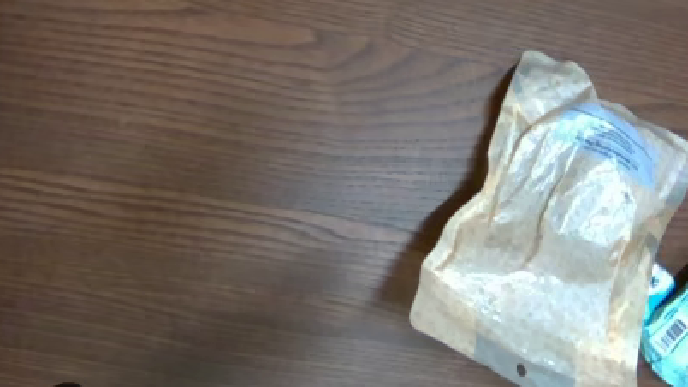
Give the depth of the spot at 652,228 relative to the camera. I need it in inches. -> Around 14 inches.
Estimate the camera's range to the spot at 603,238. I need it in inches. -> Somewhere near 14 inches.
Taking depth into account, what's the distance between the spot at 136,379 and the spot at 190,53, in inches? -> Roughly 8 inches in a straight line.
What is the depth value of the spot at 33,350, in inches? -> Roughly 14 inches.
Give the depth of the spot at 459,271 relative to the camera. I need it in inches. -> That's 13 inches.
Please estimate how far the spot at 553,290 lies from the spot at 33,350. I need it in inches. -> Looks like 13 inches.
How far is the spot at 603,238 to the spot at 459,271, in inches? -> Roughly 4 inches.
